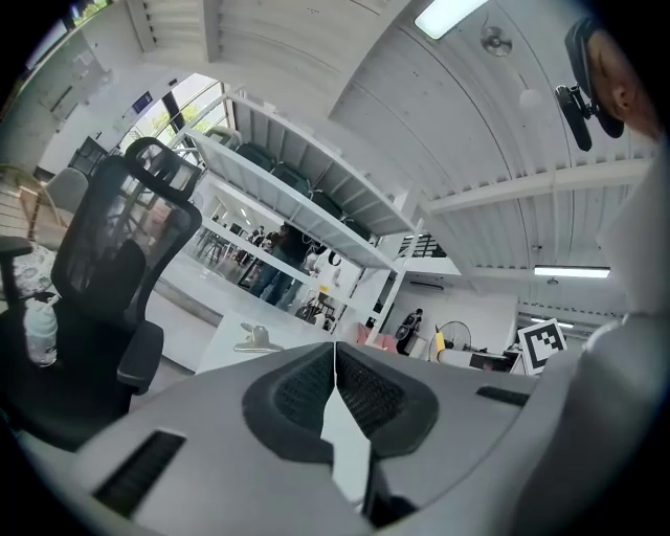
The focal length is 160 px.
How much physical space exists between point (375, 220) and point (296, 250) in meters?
0.918

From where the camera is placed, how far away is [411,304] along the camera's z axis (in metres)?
5.321

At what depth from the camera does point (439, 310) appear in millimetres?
4440

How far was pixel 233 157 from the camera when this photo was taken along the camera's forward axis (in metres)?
0.772

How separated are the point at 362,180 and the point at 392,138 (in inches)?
45.48

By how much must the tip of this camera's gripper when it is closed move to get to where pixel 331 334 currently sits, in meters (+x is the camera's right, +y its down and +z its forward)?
(-0.052, 0.728, 1.611)

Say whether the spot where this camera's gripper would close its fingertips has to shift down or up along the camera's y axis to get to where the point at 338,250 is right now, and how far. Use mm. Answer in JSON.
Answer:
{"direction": "up", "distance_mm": 226}

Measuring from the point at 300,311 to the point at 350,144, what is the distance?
94.42 inches

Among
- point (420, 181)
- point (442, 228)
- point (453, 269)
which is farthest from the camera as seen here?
point (453, 269)

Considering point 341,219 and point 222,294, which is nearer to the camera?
point 222,294

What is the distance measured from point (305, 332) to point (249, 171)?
4.159 feet

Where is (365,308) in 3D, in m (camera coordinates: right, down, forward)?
(0.243, 0.335, 1.218)

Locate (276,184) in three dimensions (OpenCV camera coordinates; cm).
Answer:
(-36.7, -51.3, 89.9)

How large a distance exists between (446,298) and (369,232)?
15.170ft

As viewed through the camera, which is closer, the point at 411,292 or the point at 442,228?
the point at 442,228

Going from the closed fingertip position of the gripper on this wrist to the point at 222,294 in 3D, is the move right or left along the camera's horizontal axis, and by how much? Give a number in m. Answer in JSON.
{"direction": "left", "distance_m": 0.846}

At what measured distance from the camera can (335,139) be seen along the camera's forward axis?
1.722m

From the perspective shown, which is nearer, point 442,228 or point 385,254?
point 385,254

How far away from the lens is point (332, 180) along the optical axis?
1.363m

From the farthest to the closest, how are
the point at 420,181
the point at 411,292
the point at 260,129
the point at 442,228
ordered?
1. the point at 411,292
2. the point at 442,228
3. the point at 420,181
4. the point at 260,129

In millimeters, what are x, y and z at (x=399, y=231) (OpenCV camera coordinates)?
(693, -372, 1622)

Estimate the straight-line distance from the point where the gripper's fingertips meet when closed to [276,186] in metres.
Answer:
1.038

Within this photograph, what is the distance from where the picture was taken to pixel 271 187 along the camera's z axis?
1012 mm

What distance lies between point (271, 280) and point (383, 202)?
1.378 m

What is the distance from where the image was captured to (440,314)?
14.284 ft

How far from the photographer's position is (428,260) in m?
4.568

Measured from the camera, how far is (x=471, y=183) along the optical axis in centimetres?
155.4
